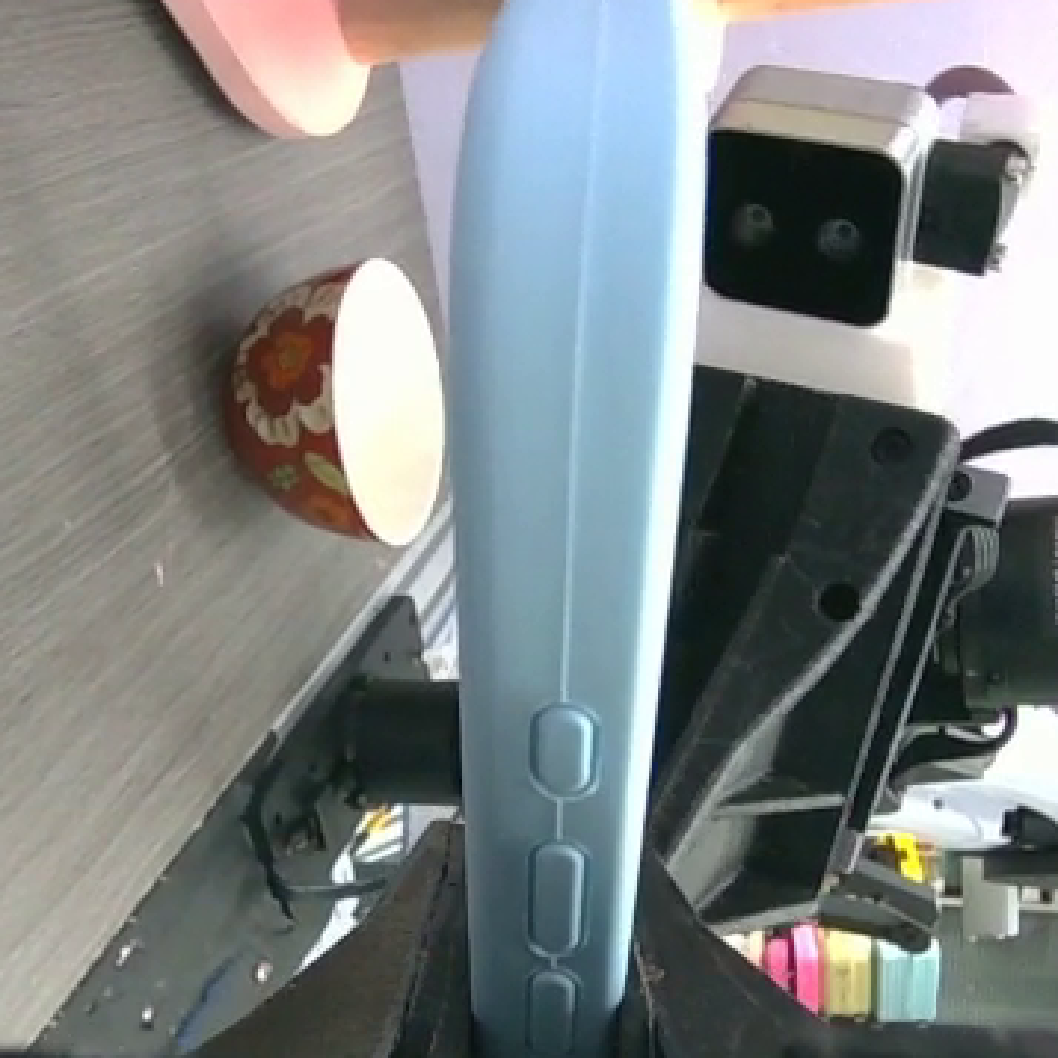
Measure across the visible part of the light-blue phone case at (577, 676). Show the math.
Real size ≈ 1.3 cm
Edges: (460, 671), (658, 681)
Size in pixels = √((658 − 460)² + (681 − 671)²) = 198 px
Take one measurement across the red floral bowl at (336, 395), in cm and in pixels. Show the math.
Real size ≈ 10.0 cm
Edges: (333, 271), (333, 531)
Size in pixels = 531 − 271 = 260 px
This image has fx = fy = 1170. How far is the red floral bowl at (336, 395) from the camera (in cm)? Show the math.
Depth = focal length × real size / size in pixels = 1170 × 10.0 / 260 = 45.0 cm
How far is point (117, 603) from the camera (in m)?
0.41
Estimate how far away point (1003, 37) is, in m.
0.59
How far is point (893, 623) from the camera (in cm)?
22.6
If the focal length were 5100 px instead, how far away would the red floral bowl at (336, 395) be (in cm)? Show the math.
Depth = focal length × real size / size in pixels = 5100 × 10.0 / 260 = 196.2 cm
